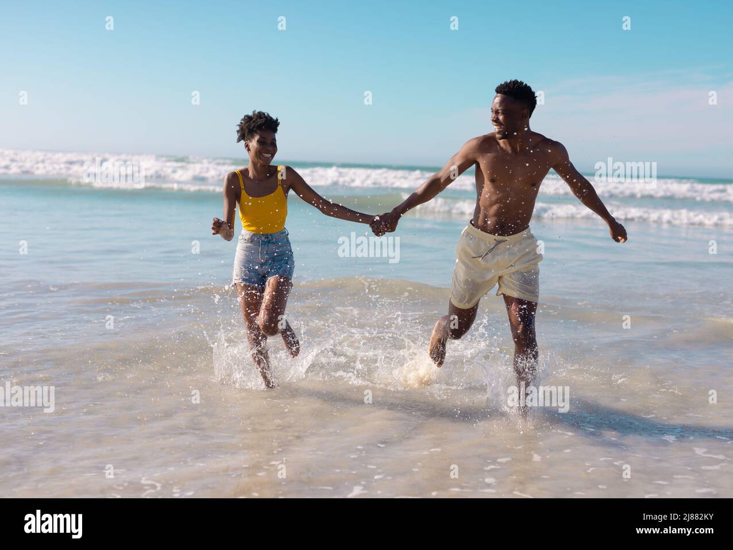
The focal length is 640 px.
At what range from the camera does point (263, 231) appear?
16.5ft

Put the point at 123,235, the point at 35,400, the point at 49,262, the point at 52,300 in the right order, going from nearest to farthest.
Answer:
1. the point at 35,400
2. the point at 52,300
3. the point at 49,262
4. the point at 123,235

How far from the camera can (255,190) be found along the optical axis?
498 centimetres

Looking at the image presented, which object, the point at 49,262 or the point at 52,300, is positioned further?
the point at 49,262

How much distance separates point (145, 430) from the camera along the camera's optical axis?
411cm

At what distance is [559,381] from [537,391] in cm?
75

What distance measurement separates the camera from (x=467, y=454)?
153 inches

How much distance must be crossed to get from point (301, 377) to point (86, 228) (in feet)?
32.4

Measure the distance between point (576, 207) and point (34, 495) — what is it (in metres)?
19.3

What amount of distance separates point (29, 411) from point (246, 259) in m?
1.85

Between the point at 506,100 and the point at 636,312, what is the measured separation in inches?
167

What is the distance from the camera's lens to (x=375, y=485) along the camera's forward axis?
344 cm

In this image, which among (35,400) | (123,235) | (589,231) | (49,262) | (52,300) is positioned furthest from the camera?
(589,231)

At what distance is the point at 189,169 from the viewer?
3331cm

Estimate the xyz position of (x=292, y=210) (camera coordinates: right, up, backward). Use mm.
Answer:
(-2247, 1977, -19383)

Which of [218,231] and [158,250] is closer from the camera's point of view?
[218,231]

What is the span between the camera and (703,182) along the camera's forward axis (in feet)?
119

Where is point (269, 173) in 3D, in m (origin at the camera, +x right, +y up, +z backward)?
(-0.77, 0.80, -5.03)

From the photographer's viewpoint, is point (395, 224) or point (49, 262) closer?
point (395, 224)

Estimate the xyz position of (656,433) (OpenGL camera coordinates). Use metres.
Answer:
(1.97, -1.07, -4.31)

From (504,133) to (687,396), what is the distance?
253cm

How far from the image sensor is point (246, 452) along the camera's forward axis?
3815 mm

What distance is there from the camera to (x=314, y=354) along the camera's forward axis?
562 cm
